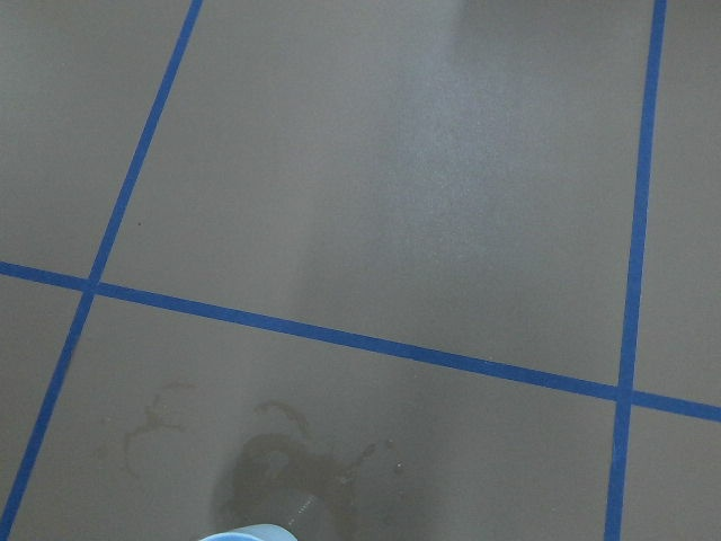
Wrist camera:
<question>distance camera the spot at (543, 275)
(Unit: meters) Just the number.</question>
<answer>0.380</answer>
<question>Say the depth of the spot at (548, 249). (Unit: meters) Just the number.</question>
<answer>0.385</answer>
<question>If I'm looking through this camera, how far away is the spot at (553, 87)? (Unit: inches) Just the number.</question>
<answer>16.5</answer>
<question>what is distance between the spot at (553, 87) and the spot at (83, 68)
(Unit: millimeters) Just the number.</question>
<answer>401</answer>
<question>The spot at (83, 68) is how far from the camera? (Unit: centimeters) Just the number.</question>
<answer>45.3</answer>
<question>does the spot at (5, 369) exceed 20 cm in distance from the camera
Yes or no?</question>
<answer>yes</answer>
